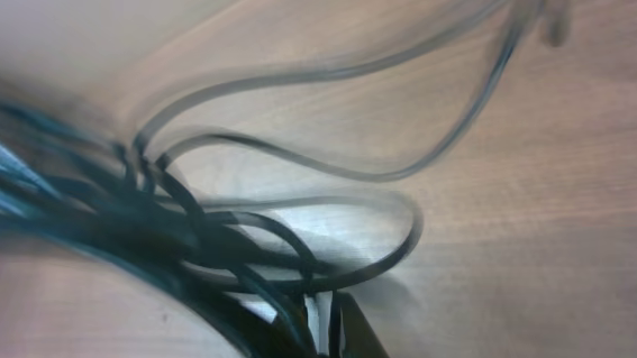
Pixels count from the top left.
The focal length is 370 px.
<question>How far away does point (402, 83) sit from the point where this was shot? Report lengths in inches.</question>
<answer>11.3 in</answer>
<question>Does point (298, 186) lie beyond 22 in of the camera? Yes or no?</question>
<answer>no</answer>
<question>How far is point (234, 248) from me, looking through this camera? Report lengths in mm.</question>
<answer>313 mm</answer>
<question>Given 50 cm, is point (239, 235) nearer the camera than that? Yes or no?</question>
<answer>yes</answer>
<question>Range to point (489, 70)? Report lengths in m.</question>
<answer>0.250 m</answer>
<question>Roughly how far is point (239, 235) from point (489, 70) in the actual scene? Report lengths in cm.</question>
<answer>23.5 cm</answer>
